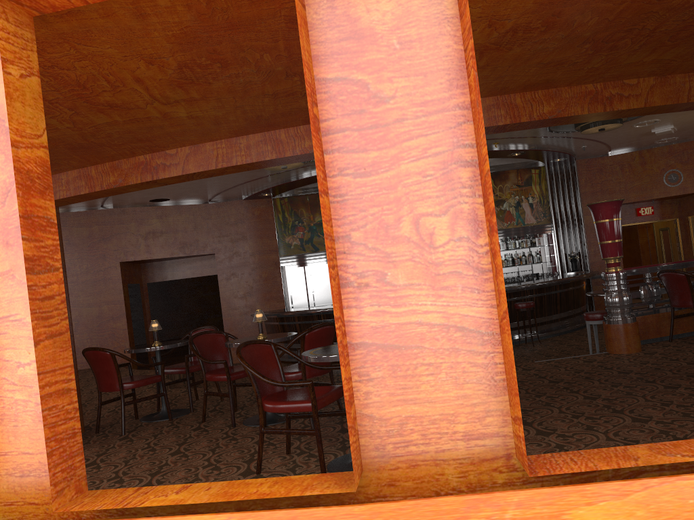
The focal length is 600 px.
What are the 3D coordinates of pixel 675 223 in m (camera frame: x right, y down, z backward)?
(7.73, -1.05, -14.15)

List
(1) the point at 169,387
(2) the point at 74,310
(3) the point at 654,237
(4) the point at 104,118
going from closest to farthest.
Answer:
(4) the point at 104,118
(1) the point at 169,387
(2) the point at 74,310
(3) the point at 654,237

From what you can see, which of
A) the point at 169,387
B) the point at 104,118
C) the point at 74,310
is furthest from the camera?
the point at 74,310

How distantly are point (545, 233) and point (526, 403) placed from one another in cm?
986

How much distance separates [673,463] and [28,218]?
73.9 inches

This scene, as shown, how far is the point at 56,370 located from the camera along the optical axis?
1.72 m

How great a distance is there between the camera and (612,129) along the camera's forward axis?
987 centimetres

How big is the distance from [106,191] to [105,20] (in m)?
2.56

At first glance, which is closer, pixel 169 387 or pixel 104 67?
pixel 104 67

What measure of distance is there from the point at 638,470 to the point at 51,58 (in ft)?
8.87

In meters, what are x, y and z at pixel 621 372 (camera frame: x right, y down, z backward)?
(2.47, 0.94, -5.41)

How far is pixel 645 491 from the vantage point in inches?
54.7

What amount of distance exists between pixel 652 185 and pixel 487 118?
1080 cm

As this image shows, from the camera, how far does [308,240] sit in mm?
13560

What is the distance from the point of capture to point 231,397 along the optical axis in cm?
518

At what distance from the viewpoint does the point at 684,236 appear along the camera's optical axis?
14.0 meters

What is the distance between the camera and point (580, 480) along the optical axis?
1606 mm

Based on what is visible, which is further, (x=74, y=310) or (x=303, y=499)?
(x=74, y=310)

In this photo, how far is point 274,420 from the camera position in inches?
204

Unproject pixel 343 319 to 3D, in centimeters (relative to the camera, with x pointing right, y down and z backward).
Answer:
(-1, 14, -166)

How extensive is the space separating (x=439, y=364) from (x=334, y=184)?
1.89 feet

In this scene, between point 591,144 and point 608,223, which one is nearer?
point 608,223

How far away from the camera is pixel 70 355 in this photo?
179cm
